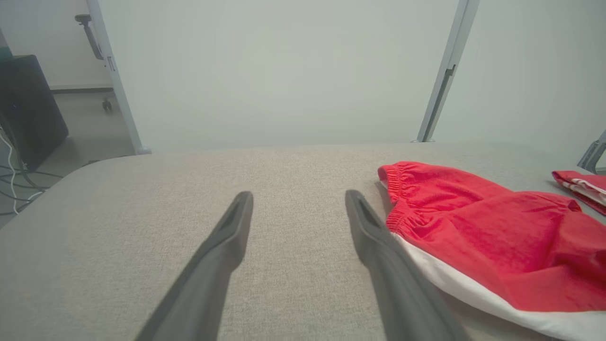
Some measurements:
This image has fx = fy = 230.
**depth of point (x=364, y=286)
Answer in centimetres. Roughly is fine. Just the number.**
22

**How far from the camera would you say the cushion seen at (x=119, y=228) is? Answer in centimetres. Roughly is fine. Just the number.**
27

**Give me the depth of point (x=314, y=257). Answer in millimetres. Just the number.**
242

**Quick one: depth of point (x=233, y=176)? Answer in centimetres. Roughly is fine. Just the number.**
37

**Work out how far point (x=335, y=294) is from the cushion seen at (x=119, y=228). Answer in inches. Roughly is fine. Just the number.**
10

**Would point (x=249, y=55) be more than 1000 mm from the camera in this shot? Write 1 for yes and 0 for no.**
0

